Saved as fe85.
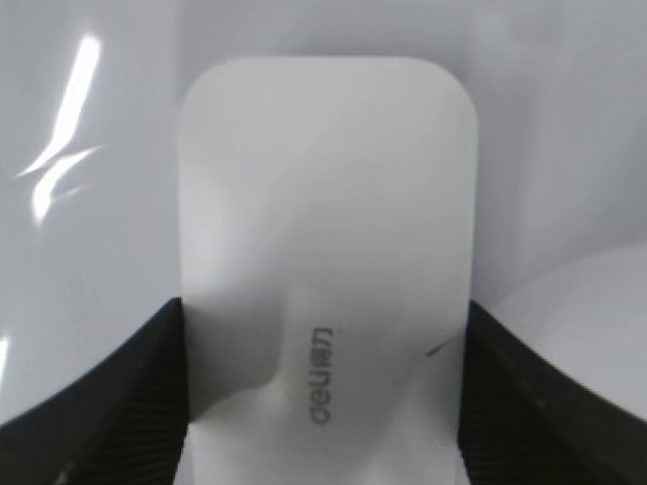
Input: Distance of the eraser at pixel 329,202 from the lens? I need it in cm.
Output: approximately 10.0cm
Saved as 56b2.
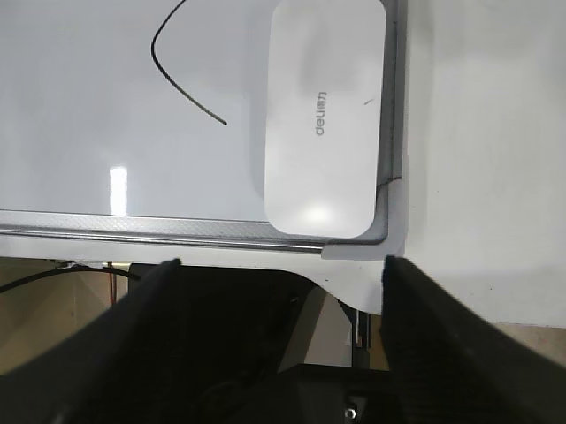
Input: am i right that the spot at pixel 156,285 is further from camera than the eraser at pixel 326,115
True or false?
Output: false
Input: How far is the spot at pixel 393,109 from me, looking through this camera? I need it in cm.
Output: approximately 25.2cm
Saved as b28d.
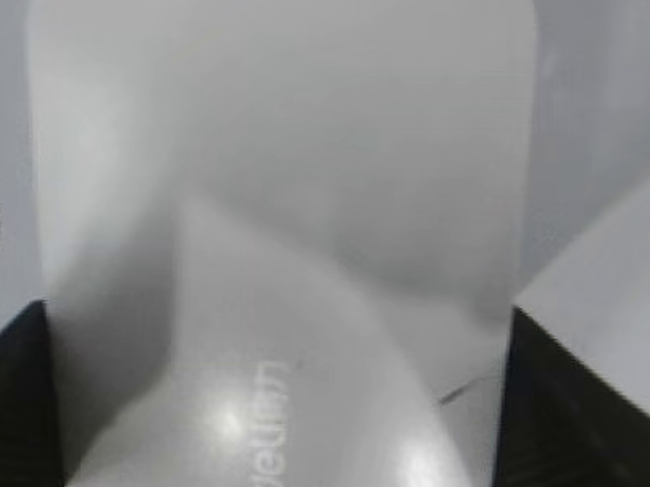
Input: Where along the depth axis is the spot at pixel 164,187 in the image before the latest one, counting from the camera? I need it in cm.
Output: approximately 28.6cm
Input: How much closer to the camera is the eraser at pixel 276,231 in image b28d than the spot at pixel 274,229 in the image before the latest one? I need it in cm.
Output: 17.2cm
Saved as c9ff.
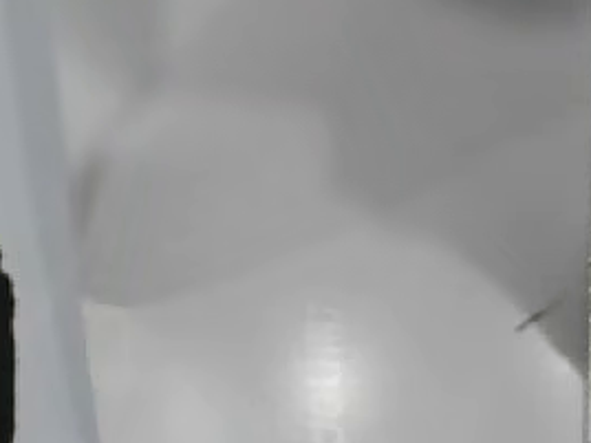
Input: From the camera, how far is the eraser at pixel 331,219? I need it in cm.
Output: approximately 12.5cm
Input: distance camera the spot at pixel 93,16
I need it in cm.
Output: approximately 12.1cm
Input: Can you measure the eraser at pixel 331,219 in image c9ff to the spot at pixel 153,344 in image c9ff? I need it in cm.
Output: approximately 2.8cm
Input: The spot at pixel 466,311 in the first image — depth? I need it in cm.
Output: approximately 10.4cm
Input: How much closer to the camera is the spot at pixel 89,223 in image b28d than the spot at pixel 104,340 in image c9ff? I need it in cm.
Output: 3.6cm
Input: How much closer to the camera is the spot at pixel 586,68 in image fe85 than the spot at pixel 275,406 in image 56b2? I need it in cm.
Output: 17.5cm
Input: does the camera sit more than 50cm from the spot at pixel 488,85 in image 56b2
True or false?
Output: false
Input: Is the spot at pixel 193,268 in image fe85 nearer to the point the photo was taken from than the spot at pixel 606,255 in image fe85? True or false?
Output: true
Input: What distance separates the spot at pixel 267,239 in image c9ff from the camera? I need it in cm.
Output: approximately 12.7cm
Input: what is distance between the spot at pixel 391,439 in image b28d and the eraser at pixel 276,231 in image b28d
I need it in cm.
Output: approximately 3.2cm
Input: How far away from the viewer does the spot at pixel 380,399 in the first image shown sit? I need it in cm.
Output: approximately 10.6cm
